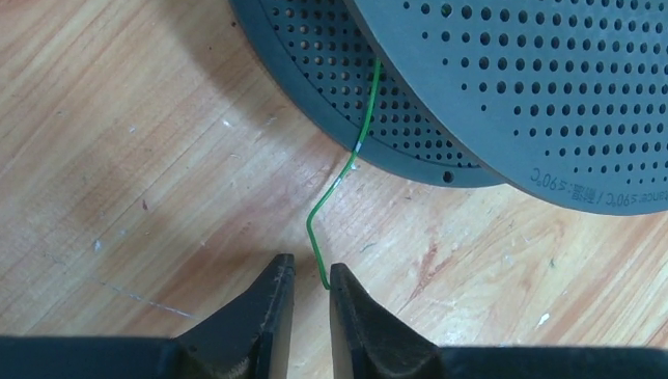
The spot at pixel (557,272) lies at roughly 204 mm from the camera.
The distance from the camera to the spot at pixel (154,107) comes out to 129 mm.
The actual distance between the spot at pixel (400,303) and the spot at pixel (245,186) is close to 76 mm.
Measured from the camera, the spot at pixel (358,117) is 153 mm away.
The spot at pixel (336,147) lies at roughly 154 mm from the camera.
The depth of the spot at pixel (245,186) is 143 mm.
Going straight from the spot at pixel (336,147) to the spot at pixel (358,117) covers 12 mm.
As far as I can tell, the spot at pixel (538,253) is 198 mm from the camera.
